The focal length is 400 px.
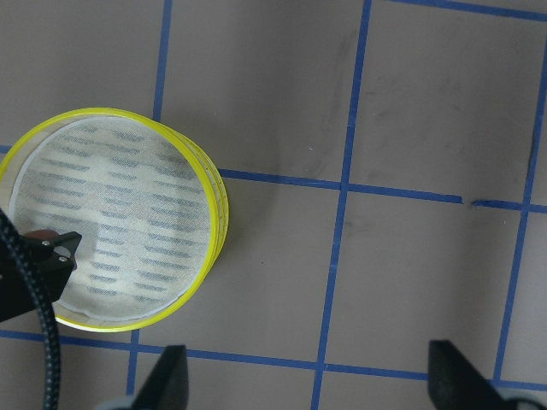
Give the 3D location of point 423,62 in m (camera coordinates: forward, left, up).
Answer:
(0.492, -0.181, 0.174)

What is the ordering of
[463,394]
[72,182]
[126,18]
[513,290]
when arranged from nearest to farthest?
1. [463,394]
2. [72,182]
3. [126,18]
4. [513,290]

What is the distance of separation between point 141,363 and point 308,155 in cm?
34.6

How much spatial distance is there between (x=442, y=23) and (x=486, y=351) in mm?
429

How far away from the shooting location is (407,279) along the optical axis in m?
0.514

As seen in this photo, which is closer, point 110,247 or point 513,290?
point 110,247

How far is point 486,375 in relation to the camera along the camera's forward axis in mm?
526

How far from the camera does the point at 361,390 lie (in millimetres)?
524

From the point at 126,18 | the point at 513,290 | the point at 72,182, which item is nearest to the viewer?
the point at 72,182

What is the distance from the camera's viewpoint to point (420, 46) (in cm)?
49.0

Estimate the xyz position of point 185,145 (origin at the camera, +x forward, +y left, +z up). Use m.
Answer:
(0.376, 0.089, 0.054)

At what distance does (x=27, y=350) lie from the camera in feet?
1.678

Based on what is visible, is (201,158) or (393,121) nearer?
(201,158)

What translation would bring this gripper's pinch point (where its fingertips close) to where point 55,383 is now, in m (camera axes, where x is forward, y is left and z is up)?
(0.109, 0.164, -0.064)

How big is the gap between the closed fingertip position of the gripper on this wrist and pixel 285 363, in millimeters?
390

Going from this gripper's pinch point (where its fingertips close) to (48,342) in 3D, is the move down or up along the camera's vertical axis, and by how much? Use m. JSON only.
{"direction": "down", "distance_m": 0.029}

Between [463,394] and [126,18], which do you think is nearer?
[463,394]

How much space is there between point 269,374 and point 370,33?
455 mm

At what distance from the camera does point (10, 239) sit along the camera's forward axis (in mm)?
236

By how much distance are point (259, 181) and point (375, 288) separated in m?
0.205

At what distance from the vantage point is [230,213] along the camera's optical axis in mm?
502

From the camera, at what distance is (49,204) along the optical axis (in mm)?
408

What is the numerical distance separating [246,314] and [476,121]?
38.4cm

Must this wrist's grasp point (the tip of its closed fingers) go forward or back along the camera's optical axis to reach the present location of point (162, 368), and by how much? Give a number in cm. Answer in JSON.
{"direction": "back", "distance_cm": 3.3}

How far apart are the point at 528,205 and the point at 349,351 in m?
0.300

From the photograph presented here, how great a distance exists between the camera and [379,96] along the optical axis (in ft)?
1.621

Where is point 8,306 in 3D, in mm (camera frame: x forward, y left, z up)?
(243, 167, -64)
